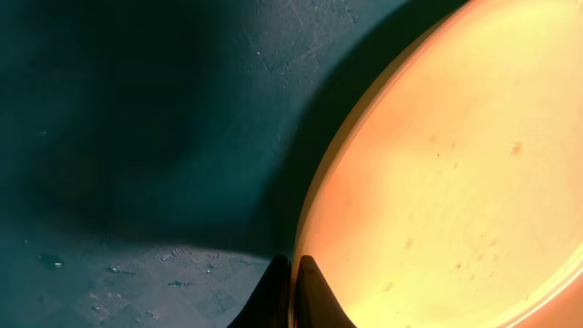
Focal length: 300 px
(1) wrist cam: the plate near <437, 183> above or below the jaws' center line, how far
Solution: Up: 19mm.
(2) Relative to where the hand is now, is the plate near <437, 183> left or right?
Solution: Right.
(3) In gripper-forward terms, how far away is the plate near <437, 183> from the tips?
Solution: 22mm.
